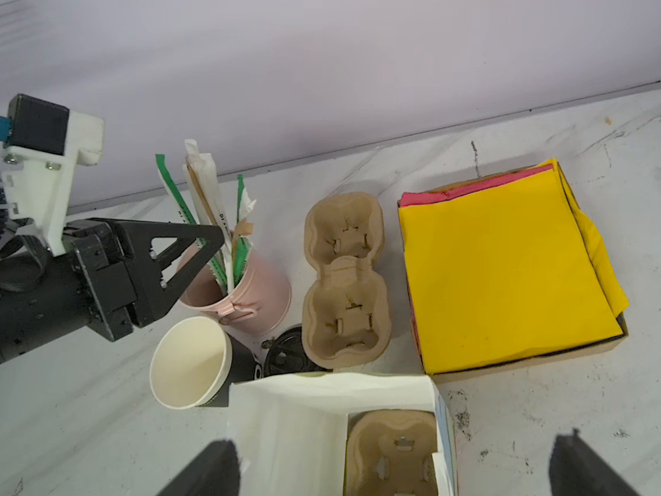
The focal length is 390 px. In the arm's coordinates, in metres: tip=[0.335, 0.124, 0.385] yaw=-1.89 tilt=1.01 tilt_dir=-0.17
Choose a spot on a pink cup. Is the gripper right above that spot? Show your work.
Pink cup: at (254, 309)
Where the gripper would land: (445, 465)
Error right in the image ≈ -0.230 m
Error up in the image ≈ 0.156 m
Image right, in the arm's axes = (cos(yaw), sin(yaw)) = (cos(-1.89), sin(-1.89)) = (-0.314, -0.949)
Image up, in the arm's axes = (-sin(yaw), cos(yaw)) = (0.949, -0.314)
Move = error right · image right + error up · image up = -0.230 · (-0.314, -0.949) + 0.156 · (0.949, -0.314) = (0.220, 0.169) m
Target = tip + move = (0.335, 0.124) + (0.220, 0.169) = (0.555, 0.293) m
Length of the move = √(0.220² + 0.169²) = 0.277 m
Lined up (within 0.02 m)? 0.277 ≥ 0.02, so no
